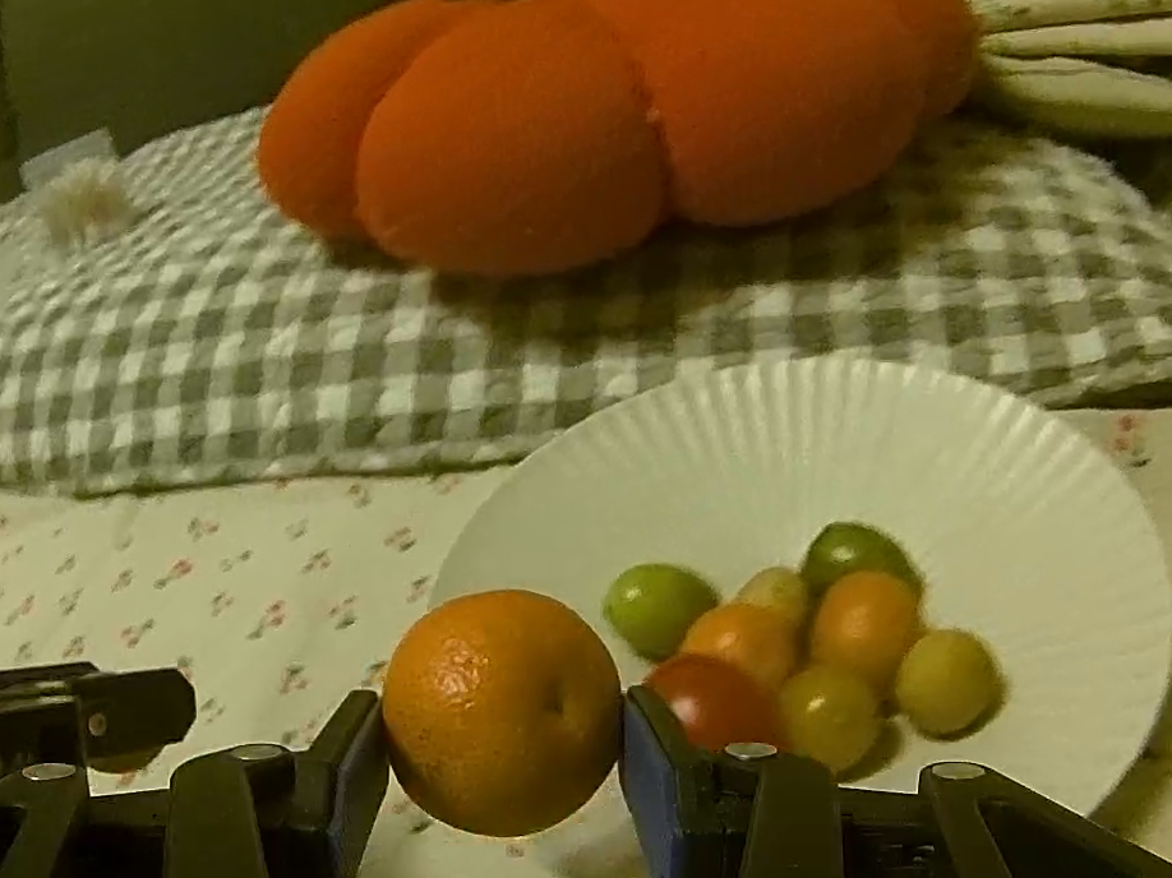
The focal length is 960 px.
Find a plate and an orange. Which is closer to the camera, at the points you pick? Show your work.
Plate: at (1016, 468), depth: about 26.6 cm
Orange: at (502, 707), depth: about 12.4 cm
Comparison: 12.4 < 26.6
Answer: orange
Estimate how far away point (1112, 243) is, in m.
0.337
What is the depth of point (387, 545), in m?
0.367
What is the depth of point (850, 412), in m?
0.311
